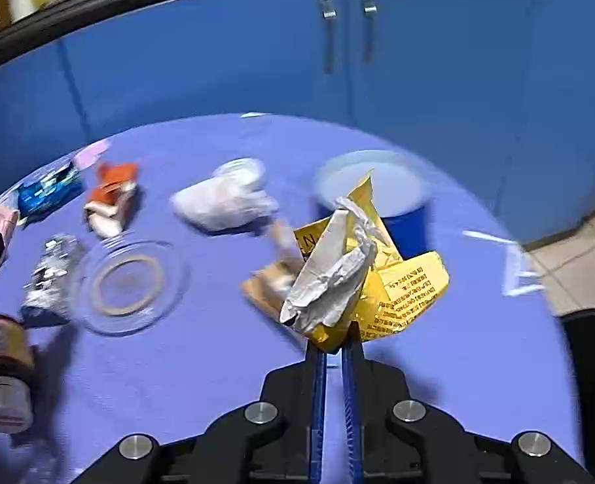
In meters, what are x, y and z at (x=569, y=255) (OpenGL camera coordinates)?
(0.783, -0.043, -0.971)

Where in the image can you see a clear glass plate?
[133, 285]

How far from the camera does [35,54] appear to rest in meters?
0.381

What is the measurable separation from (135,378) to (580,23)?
2.955 feet

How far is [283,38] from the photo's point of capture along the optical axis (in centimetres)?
47.4

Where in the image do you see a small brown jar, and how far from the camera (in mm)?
(2, 371), 176 mm

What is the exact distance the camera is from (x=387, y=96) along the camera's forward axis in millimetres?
579

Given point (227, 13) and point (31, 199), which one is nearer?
point (31, 199)

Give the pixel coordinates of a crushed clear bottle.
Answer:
(52, 278)

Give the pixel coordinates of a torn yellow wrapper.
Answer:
(364, 271)

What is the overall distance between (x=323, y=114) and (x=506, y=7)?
37.5cm

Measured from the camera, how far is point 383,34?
1.670 feet

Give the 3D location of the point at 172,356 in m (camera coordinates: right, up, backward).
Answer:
(-0.073, -0.066, -0.219)

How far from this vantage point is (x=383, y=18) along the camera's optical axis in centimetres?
49.4

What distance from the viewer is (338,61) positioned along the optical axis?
516mm

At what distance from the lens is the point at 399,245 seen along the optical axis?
0.224 meters

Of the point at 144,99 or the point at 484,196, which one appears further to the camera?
the point at 484,196

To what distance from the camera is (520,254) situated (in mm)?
243

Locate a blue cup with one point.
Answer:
(372, 194)

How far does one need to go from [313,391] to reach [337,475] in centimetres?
10.8

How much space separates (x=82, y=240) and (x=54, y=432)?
0.559ft

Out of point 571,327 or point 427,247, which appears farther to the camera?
point 571,327
